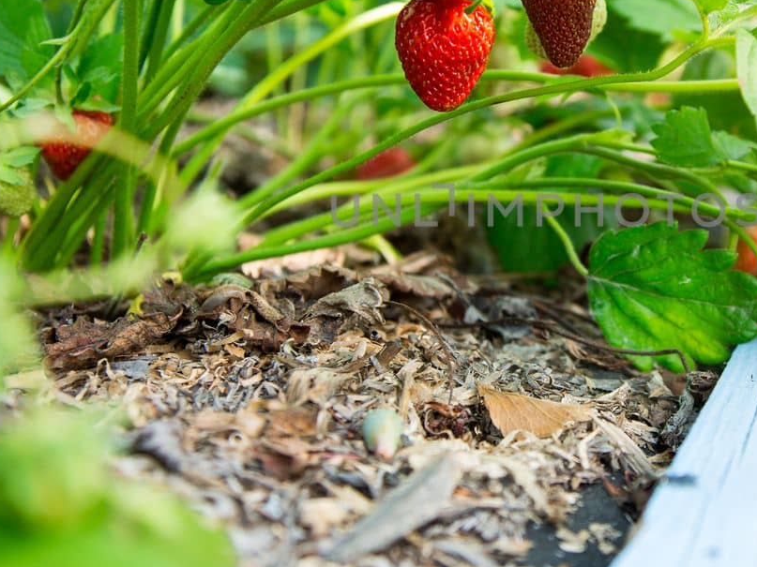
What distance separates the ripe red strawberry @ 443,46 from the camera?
around 387 millimetres
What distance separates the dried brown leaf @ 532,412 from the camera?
around 386 millimetres
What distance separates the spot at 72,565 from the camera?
around 245 millimetres
